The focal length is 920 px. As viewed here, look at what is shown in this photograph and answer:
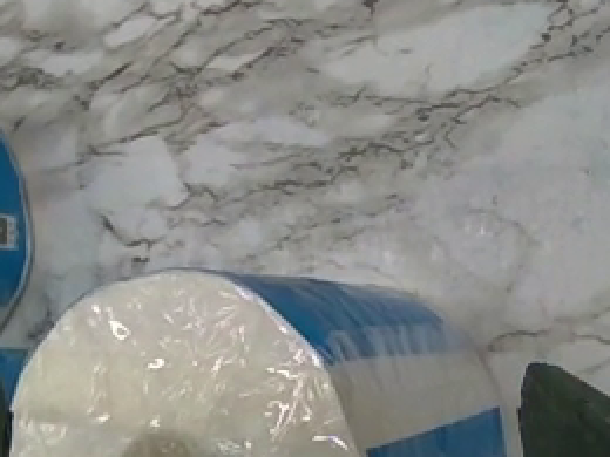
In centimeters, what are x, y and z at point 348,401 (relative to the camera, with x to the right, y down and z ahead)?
(0.9, 3.7, 19.5)

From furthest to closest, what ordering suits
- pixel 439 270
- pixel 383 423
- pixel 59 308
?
pixel 59 308
pixel 439 270
pixel 383 423

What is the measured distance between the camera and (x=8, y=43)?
0.386 metres

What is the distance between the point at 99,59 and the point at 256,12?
0.233 ft

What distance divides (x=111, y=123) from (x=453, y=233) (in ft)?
0.474

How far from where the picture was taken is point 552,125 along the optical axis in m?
0.284

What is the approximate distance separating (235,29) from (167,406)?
170 millimetres

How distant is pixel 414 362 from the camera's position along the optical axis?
0.232 metres

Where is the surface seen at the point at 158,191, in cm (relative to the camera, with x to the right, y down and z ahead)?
(-5.5, -1.4, 34.6)

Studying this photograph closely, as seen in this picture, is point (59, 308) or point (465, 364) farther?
point (59, 308)

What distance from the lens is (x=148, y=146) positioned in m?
0.350

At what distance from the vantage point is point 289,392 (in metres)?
0.197

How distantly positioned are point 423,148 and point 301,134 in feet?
0.148

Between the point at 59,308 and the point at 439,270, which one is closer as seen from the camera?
the point at 439,270

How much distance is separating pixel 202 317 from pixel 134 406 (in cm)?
2.8

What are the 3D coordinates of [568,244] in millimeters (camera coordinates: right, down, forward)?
(79, 5, 278)

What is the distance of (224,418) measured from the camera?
203mm

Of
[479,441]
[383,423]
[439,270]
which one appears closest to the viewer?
[383,423]

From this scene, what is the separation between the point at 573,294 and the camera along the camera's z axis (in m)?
0.276

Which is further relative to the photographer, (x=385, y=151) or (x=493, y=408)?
(x=385, y=151)

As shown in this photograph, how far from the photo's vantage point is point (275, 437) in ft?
0.646

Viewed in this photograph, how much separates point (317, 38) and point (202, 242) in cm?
8.3

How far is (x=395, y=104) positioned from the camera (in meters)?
0.308
